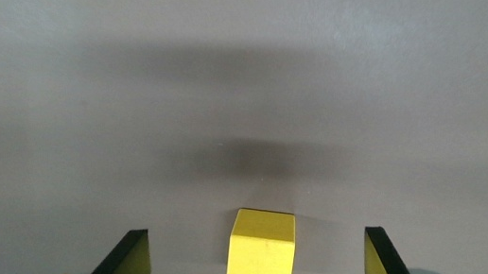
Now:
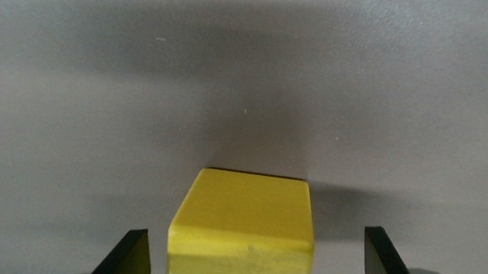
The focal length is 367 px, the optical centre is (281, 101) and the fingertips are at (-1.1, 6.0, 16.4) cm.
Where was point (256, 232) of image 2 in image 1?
[269, 238]
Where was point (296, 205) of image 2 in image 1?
[288, 226]
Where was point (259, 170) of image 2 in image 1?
[269, 209]
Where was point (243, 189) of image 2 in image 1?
[262, 219]
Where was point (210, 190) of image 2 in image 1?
[246, 219]
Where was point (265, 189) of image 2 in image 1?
[273, 219]
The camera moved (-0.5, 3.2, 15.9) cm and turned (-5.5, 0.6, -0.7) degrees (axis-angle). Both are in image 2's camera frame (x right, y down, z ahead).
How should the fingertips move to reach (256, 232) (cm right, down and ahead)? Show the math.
In image 1: (269, 238)
Lens distortion: small
With the camera's turn undone = (269, 238) rotated by (5.5, -0.6, 0.7) degrees = (264, 199)
Disparity in y = 199 − 232 = -33 px
Pixels from centre = 199 − 101 = 98 px
Depth = (focal length × move down − pixels from centre × move ahead) ÷ disparity = (367 × 3.2 − 98 × 15.9) ÷ (-33) = (1174.4 − 1558.2) ÷ (-33) = -383.8 ÷ (-33) = 11.6 cm
Right of the camera = (x − centre x) × depth ÷ focal length = (256 − 281) × 11.6 ÷ 367 = -0.8 cm
Down from the camera = (y − centre y) × depth ÷ focal length = (232 − 101) × 11.6 ÷ 367 = 4.1 cm
From the fingertips = (right, down, depth) − fingertips = (-0.8, 4.1, 11.6) − (-1.1, 6.0, 16.4) = (0.3, -1.9, -4.8) cm
Between the fingers? no
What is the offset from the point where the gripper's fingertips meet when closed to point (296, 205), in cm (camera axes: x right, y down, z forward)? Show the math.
In image 1: (288, 226)
Lens distortion: small, but the parallax is too slight for a reliable depth
Depth ≈ 14.4 cm
Right of the camera = (x − centre x) × depth ÷ focal length = (296 − 281) × 14.4 ÷ 367 = 0.6 cm
Down from the camera = (y − centre y) × depth ÷ focal length = (205 − 101) × 14.4 ÷ 367 = 4.1 cm
From the fingertips = (right, down, depth) − fingertips = (0.6, 4.1, 14.4) − (-1.1, 6.0, 16.4) = (1.7, -1.9, -2.0) cm
Between the fingers? no
